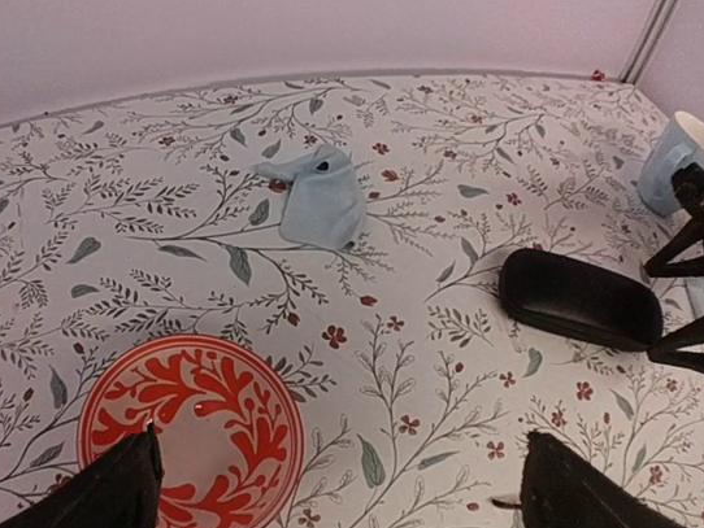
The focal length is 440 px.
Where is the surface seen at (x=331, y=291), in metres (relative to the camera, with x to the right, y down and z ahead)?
(-0.015, 0.020, 0.325)

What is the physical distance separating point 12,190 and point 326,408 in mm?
351

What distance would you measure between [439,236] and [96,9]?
420mm

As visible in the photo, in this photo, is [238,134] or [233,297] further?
[238,134]

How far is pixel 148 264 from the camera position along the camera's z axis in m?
0.313

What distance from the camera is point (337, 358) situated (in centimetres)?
29.4

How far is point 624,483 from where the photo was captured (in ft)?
0.851

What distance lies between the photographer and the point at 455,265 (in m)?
0.357

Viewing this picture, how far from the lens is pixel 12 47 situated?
342 millimetres

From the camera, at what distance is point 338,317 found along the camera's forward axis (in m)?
0.313

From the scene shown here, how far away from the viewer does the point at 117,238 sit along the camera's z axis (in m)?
0.322

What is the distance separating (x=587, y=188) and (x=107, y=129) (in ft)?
1.735

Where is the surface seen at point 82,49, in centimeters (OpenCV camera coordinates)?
(-29.8, -23.4, 38.6)

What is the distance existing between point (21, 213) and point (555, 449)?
1.384 feet

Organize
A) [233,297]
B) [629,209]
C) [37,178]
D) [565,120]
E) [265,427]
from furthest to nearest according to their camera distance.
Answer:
[565,120] → [629,209] → [37,178] → [233,297] → [265,427]

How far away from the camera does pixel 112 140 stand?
1.273 feet

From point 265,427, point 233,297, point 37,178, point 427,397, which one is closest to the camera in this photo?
point 265,427

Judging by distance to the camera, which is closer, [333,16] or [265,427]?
[265,427]

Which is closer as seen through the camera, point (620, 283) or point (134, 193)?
point (620, 283)

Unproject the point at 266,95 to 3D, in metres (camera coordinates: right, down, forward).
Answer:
(-0.094, -0.187, 0.461)

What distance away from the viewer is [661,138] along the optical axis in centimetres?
40.9

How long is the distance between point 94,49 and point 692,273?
2.108 ft

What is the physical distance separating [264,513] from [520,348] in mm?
220
